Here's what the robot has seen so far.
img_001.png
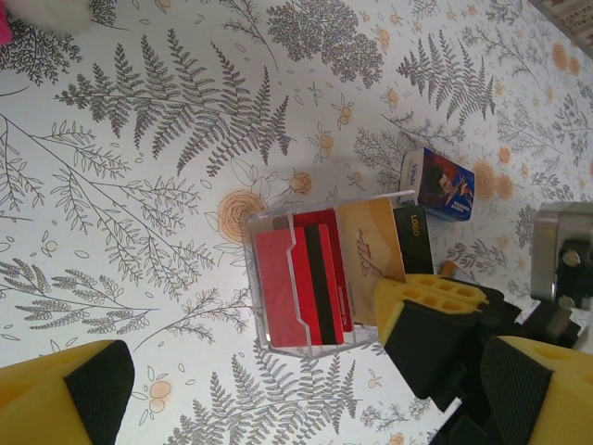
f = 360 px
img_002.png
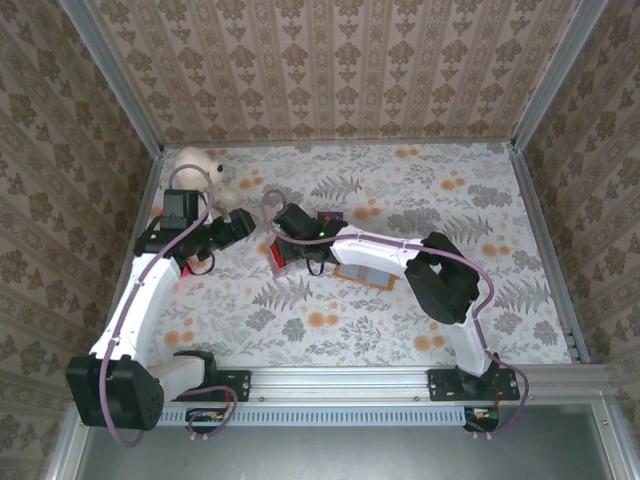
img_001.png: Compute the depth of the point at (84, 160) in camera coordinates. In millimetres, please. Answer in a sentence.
Looking through the camera, the point at (84, 160) is about 222mm away.
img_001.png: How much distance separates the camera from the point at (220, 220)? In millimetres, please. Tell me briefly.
The point at (220, 220) appears at a camera distance of 262mm.
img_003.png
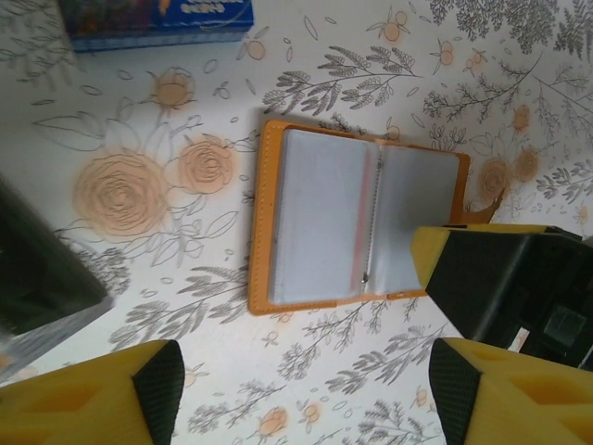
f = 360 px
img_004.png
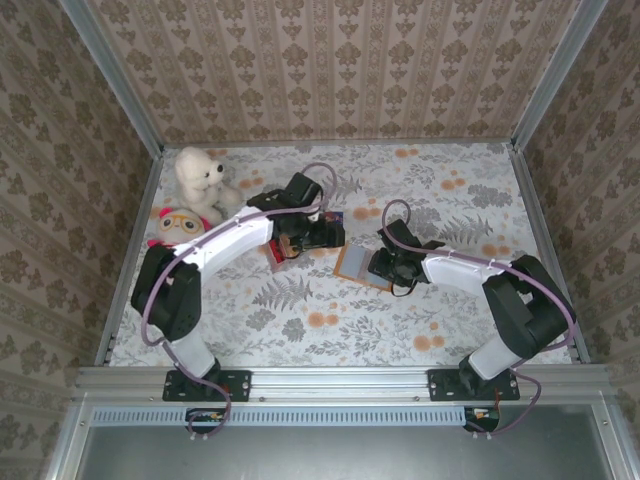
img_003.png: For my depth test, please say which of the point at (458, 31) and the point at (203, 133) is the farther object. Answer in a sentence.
Of the point at (458, 31) and the point at (203, 133), the one with the larger depth is the point at (458, 31).
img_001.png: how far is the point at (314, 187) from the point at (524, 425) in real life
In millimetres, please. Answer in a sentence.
Measured point to point, the point at (524, 425) and the point at (314, 187) are 239mm apart.
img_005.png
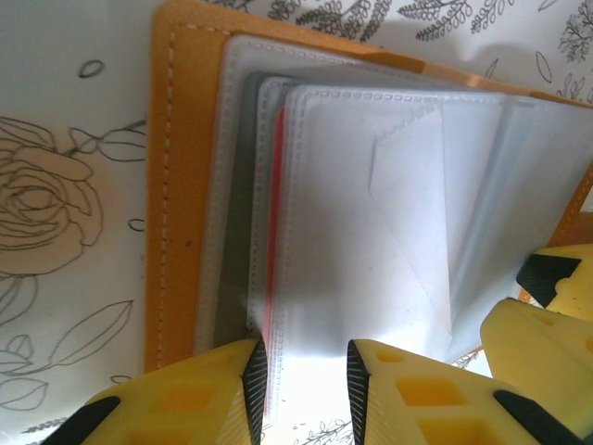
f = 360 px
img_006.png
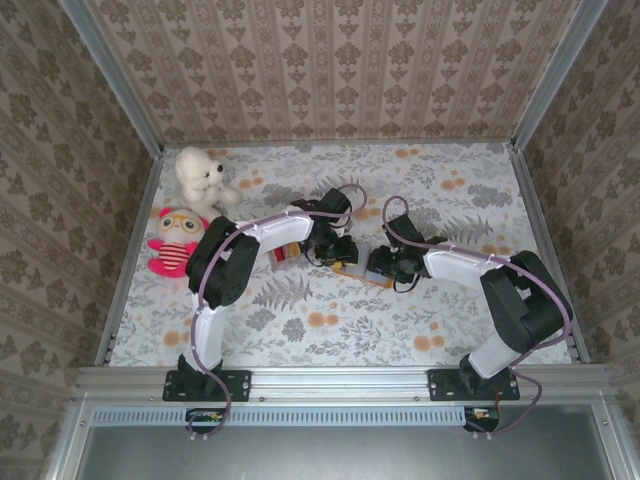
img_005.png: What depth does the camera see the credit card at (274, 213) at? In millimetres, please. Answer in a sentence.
Measured from the camera, the credit card at (274, 213) is 79mm away.
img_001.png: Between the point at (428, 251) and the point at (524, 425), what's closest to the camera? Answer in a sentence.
Weighing the point at (428, 251) against the point at (524, 425) for camera distance, the nearer is the point at (524, 425).
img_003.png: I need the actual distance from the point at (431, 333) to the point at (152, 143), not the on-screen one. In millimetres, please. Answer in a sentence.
The actual distance between the point at (431, 333) and the point at (152, 143) is close to 234mm.
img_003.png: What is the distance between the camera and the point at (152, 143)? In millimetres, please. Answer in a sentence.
From where the picture was taken, the point at (152, 143) is about 170mm away.
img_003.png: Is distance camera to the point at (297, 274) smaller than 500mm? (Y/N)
Y
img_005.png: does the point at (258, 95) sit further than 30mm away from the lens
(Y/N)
Y
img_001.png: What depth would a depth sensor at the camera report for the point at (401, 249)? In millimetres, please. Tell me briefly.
Measured from the camera, the point at (401, 249) is 268mm away.
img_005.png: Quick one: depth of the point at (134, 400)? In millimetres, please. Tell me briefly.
The depth of the point at (134, 400) is 62mm.
